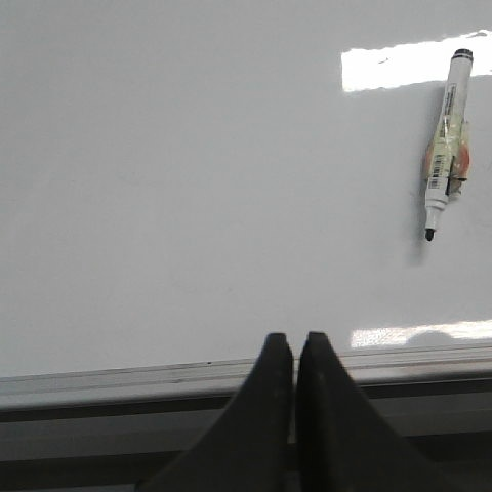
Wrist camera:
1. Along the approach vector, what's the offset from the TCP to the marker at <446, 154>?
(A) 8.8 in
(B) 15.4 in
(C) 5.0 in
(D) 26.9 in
(A)
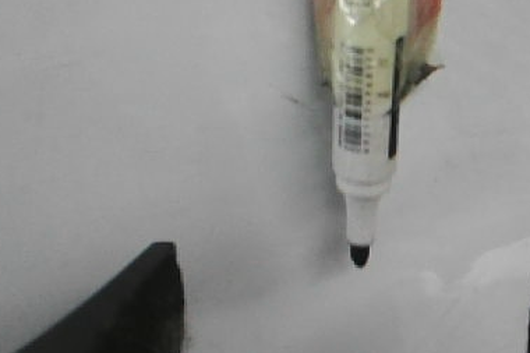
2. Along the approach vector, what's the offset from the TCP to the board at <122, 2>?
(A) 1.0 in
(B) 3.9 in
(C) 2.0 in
(C)
